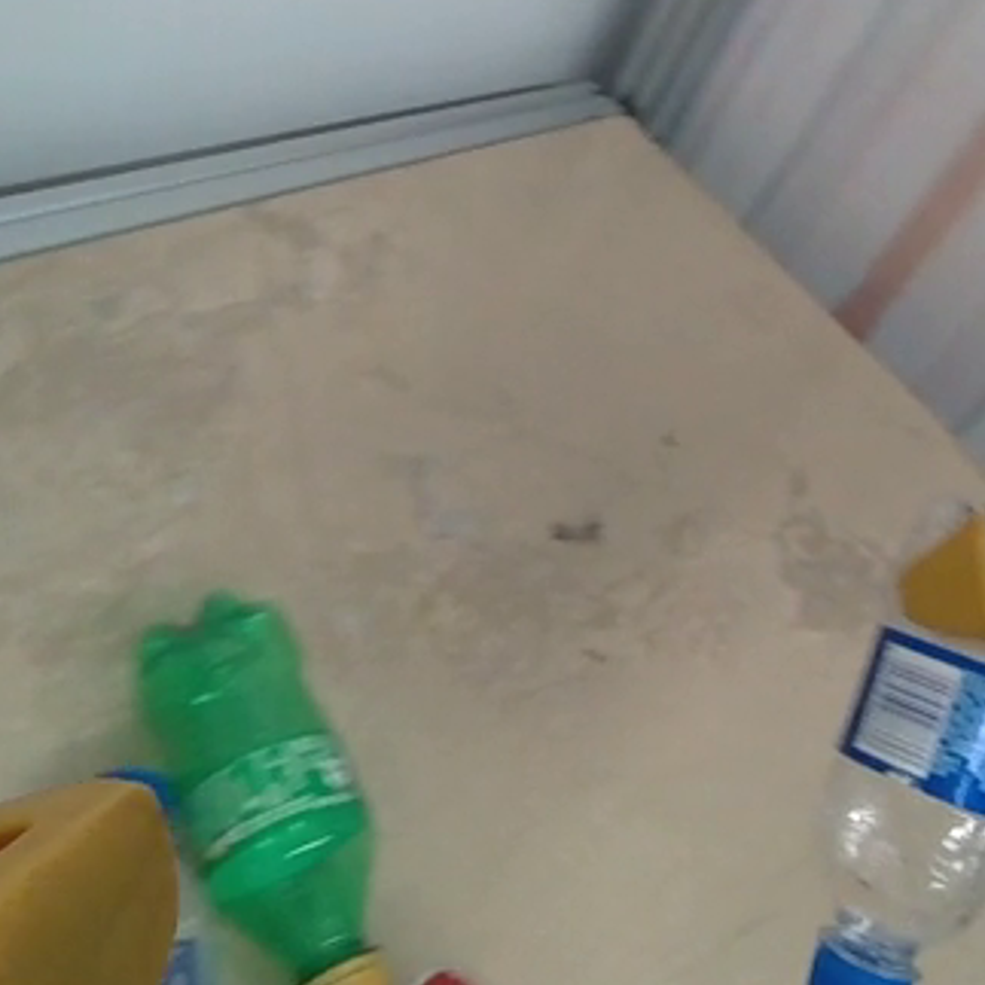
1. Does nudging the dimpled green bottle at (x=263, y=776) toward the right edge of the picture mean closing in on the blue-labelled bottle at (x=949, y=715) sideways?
yes
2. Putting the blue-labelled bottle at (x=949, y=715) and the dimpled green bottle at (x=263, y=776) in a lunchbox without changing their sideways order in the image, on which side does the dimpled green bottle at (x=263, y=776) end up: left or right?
left
